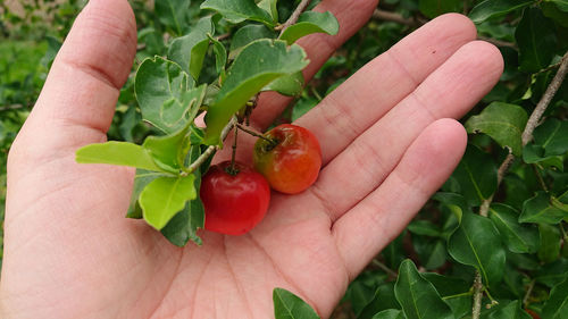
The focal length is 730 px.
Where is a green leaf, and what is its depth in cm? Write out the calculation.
Location: (251, 80)
Edge pixels: (206, 131), (294, 44)
Size in the image = √((294 − 206)² + (131 − 44)²) = 124 px
True size ≈ 3.2 cm
Distance from the camera = focal length × true size / size in the image = 730 × 3.2 / 124 = 18.8 cm
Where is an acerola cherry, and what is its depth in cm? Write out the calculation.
Location: (234, 198)
Edge pixels: (228, 161), (235, 234)
Size in the image = √((235 − 228)² + (234 − 161)²) = 73 px
True size ≈ 2.3 cm
Distance from the camera = focal length × true size / size in the image = 730 × 2.3 / 73 = 23.0 cm
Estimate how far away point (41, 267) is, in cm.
22.4
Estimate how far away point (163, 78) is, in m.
0.212
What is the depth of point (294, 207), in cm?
26.4
